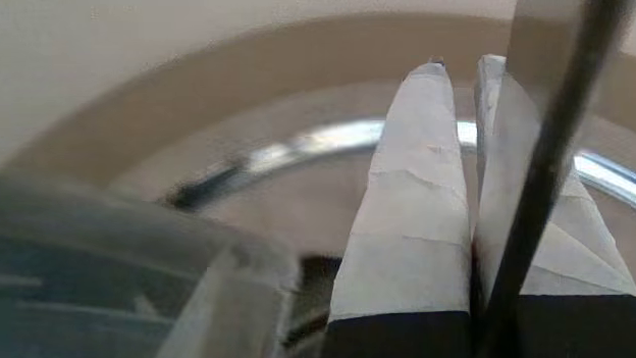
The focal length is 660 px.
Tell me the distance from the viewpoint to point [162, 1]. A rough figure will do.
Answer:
~9 inches.
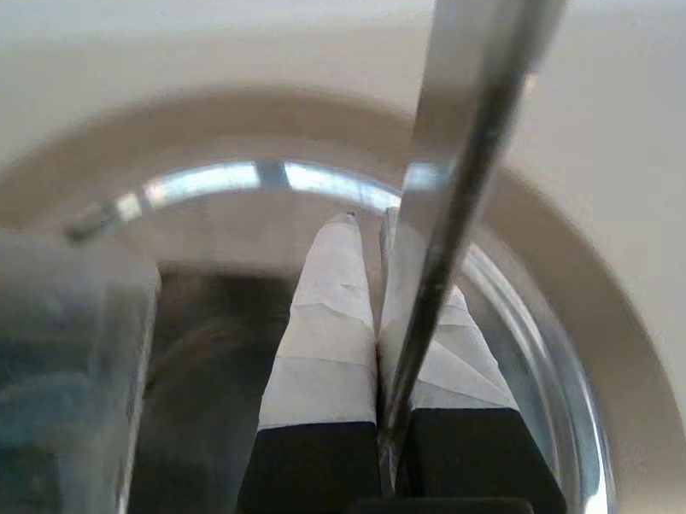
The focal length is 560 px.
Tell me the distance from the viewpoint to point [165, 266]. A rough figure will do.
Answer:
~9 inches.
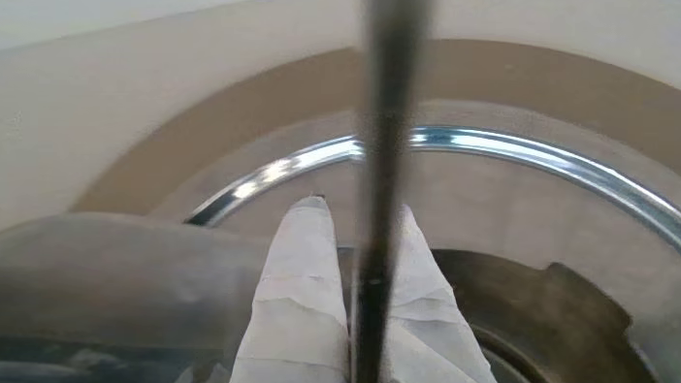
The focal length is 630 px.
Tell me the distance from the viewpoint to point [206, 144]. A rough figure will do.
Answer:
~10 inches.
